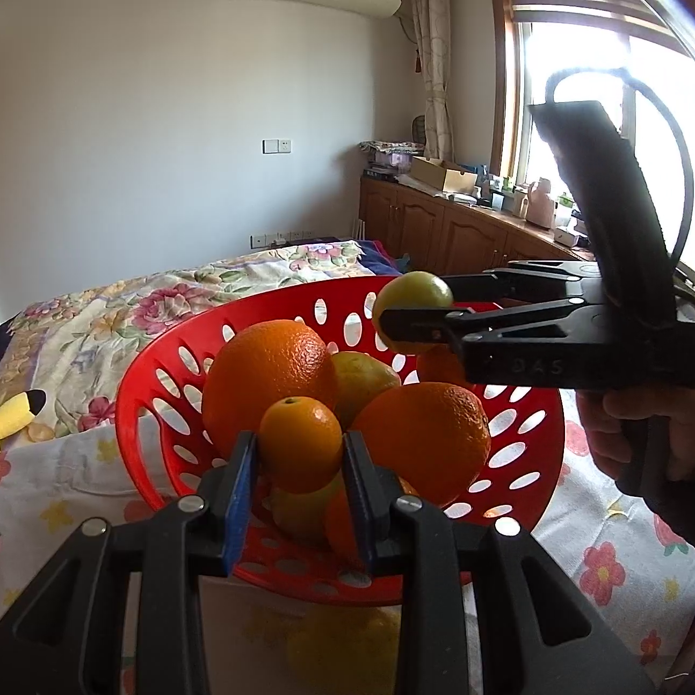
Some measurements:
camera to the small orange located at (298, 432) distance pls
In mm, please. 106 mm
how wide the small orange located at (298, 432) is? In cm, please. 2.9 cm
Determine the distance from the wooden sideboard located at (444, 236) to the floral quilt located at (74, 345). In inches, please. 64.1 in
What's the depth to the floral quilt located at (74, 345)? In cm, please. 76.4 cm
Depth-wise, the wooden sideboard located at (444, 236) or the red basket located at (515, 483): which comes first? the red basket
